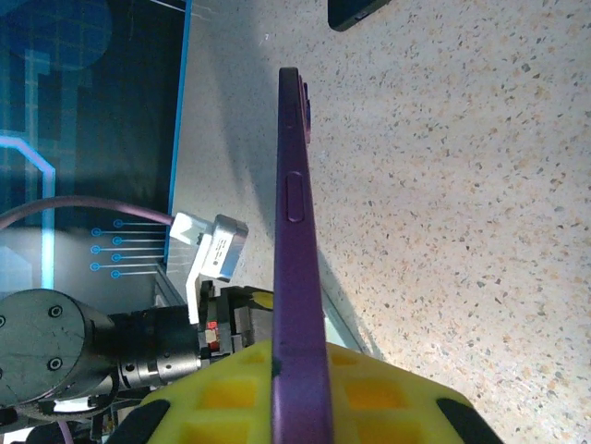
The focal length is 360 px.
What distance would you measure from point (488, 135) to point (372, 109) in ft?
0.312

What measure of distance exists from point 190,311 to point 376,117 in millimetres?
194

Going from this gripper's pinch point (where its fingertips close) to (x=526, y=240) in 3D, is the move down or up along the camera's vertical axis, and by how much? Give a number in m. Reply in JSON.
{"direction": "up", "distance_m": 0.027}

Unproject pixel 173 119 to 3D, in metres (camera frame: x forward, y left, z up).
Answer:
(0.747, 0.256, 0.219)

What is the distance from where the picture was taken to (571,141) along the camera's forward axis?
16.3 centimetres

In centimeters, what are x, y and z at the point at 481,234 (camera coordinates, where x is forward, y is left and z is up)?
(19.8, -10.1, -0.5)

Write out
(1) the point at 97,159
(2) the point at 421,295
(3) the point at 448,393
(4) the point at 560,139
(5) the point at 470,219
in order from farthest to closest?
(1) the point at 97,159 → (2) the point at 421,295 → (5) the point at 470,219 → (4) the point at 560,139 → (3) the point at 448,393

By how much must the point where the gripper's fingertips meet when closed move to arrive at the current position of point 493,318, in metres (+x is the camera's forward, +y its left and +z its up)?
(0.098, -0.103, -0.015)

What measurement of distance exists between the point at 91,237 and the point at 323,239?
1.942ft

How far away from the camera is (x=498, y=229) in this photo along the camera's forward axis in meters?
0.190

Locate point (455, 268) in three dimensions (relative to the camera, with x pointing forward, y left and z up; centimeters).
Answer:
(21.0, -9.3, -2.5)

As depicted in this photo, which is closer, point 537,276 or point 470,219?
point 537,276

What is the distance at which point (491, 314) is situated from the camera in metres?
0.192

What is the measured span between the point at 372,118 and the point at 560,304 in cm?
16.8

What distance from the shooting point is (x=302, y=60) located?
346 millimetres

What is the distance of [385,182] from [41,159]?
2.145 feet

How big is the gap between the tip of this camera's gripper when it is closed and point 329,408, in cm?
3.9

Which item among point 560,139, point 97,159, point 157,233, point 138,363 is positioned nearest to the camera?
point 560,139

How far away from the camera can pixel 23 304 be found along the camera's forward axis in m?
0.196

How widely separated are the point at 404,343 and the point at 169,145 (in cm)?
66.4

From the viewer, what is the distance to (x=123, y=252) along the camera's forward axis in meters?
0.756

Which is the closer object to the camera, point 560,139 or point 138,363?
point 560,139

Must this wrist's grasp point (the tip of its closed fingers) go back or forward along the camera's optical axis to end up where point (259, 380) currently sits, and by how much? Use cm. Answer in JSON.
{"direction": "back", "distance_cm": 2.3}

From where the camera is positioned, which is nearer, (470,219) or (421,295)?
(470,219)

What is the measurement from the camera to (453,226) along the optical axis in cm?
21.1

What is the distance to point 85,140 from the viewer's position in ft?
2.201

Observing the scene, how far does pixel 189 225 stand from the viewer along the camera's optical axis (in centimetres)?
26.0
